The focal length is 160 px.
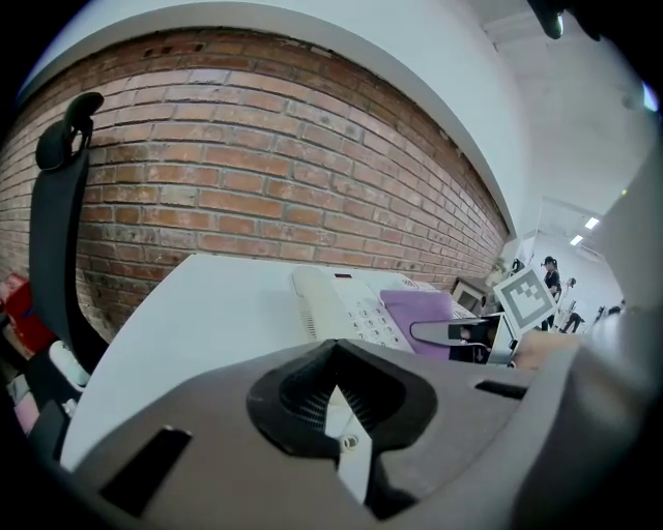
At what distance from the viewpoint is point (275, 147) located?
350 millimetres

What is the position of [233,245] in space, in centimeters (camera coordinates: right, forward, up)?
(-28.9, 40.9, 5.2)

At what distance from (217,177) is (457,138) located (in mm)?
931

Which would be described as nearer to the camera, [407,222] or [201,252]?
[201,252]

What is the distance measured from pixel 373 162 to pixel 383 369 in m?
0.57

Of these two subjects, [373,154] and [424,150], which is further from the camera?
[424,150]

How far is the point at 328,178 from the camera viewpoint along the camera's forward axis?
1.437ft

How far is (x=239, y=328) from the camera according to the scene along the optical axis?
0.21 m

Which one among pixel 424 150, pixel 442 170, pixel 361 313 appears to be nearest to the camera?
pixel 361 313

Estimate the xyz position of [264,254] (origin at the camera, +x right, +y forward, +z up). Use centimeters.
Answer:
(-20.8, 45.4, 2.9)

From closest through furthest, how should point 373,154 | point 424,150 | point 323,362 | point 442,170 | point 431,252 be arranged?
1. point 323,362
2. point 373,154
3. point 424,150
4. point 442,170
5. point 431,252

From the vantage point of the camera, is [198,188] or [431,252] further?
[431,252]

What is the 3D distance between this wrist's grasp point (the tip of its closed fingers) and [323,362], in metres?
0.03

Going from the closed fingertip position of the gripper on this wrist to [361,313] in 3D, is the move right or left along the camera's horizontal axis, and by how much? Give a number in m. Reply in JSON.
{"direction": "right", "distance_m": 0.036}

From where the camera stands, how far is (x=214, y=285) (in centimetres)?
27.9

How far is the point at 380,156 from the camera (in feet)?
1.53

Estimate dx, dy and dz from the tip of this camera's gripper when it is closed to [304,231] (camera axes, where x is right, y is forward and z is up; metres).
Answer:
(-0.098, 0.364, 0.154)

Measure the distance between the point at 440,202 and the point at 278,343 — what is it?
87.4cm

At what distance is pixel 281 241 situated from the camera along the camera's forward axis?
459 millimetres

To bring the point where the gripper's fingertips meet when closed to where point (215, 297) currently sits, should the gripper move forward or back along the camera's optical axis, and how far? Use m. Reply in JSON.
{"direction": "forward", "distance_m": 0.139}

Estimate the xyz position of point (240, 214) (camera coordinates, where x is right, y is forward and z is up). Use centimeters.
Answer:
(-25.4, 38.6, 13.6)

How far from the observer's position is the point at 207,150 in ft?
0.94

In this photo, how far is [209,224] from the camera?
1.182ft

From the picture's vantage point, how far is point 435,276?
884mm

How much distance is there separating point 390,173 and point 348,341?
58.7 centimetres

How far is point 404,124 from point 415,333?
688 millimetres

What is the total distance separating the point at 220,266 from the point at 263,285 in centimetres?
13.9
